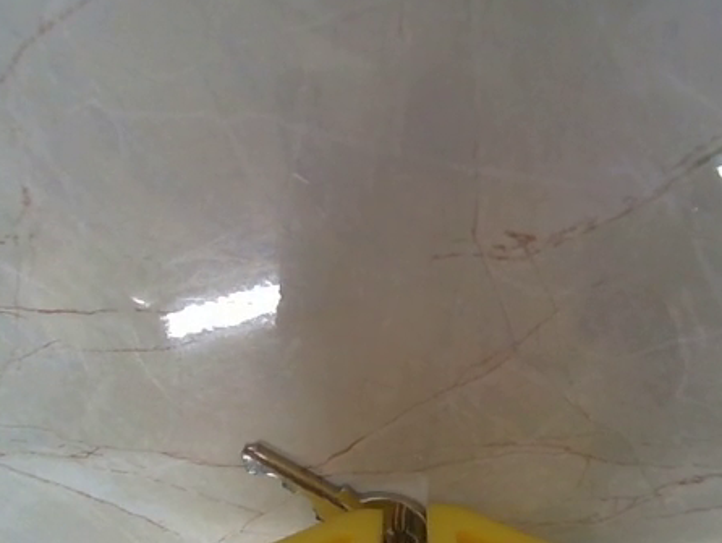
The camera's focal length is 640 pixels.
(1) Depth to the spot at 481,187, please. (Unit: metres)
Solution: Approx. 0.063 m
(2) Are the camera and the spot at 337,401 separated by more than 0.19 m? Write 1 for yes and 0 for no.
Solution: 0
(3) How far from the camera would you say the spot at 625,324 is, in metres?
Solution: Approx. 0.068 m
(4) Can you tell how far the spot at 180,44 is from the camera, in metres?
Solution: Approx. 0.061 m
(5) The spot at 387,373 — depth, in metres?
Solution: Approx. 0.076 m
